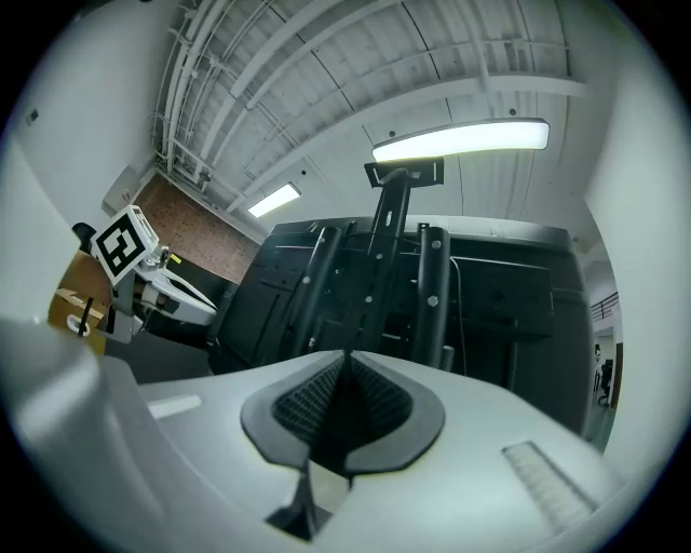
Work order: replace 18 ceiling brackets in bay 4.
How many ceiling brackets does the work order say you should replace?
The work order says to replace 18 ceiling brackets.

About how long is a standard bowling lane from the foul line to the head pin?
It is 60 feet, or about 18.3 metres, from the foul line to the head pin.

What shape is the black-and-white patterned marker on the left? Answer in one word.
Square

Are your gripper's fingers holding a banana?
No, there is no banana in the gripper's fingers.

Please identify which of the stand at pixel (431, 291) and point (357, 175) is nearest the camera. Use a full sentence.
Checking the stand at pixel (431, 291) against point (357, 175), the one with less depth is the stand at pixel (431, 291).

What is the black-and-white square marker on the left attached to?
The marker is on the white robotic device at the left.

